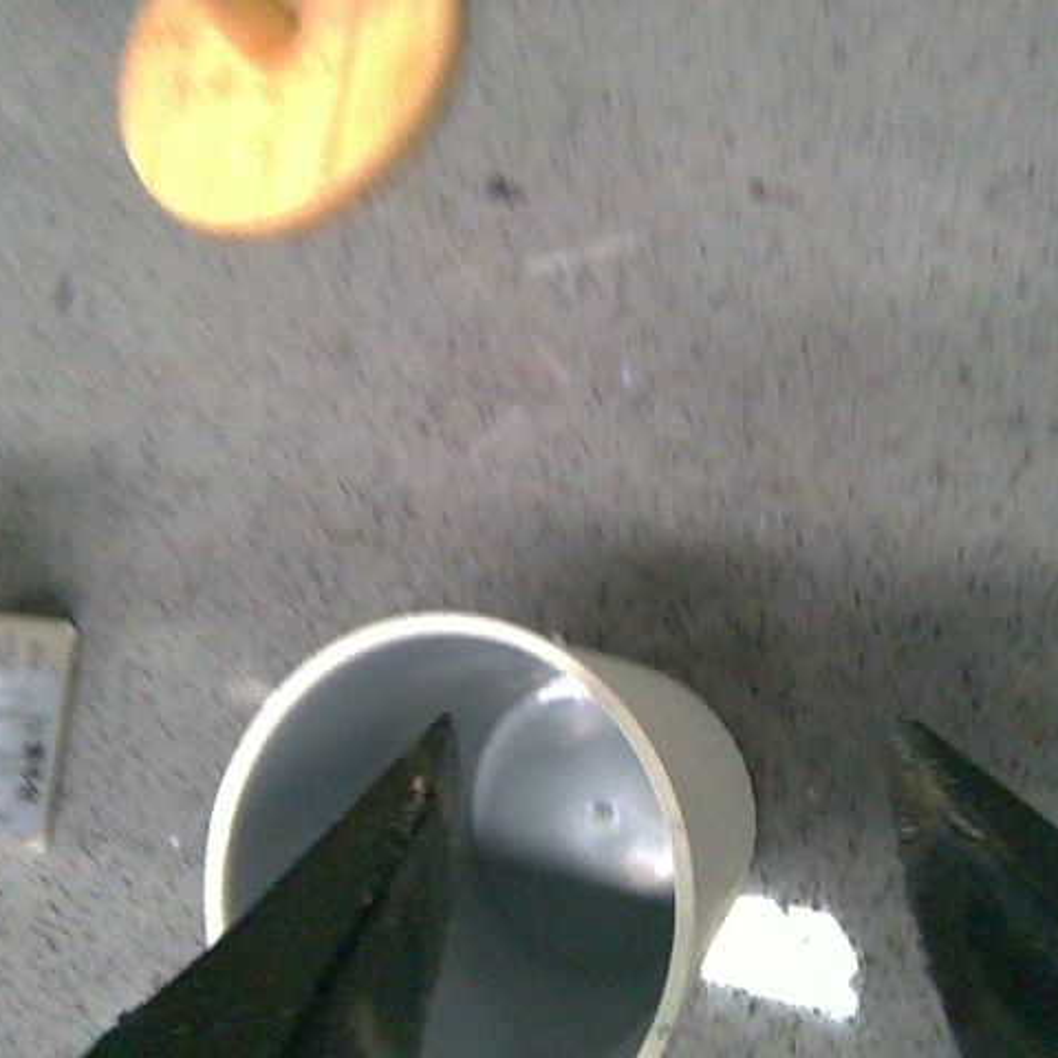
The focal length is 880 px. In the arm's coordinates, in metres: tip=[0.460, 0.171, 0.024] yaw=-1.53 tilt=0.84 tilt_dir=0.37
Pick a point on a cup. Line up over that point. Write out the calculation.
Cup: pixel (607, 825)
Where the gripper would land: (780, 754)
Error right in the picture ≈ -0.042 m
Error up in the picture ≈ -0.017 m
Picture right, in the arm's axes = (cos(yaw), sin(yaw)) = (cos(-1.53), sin(-1.53)) = (0.041, -0.999)
Picture up, in the arm's axes = (-sin(yaw), cos(yaw)) = (0.999, 0.041)
Move = error right × picture right + error up × picture up = -0.042 × (0.041, -0.999) + (-0.017) × (0.999, 0.041) = (-0.019, 0.041) m
Goal = tip + move = (0.460, 0.171) + (-0.019, 0.041) = (0.441, 0.212) m
Distance to move = √((-0.019)² + 0.041²) = 0.045 m
Lined up to begin with (within 0.02 m)? 0.045 ≥ 0.02, so no
